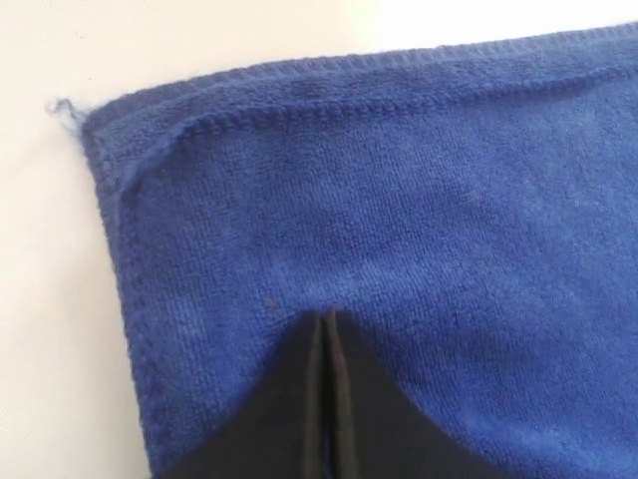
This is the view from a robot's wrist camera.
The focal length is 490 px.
line length the surface at <539, 339> to the surface at <42, 433>: 12.0 centimeters
line length the surface at <125, 373> to the surface at <171, 89>: 7.2 centimeters
line length the surface at <238, 400> to the surface at <494, 381>: 6.2 centimeters
the surface at <125, 373> depth from viewpoint: 11.7 centimeters
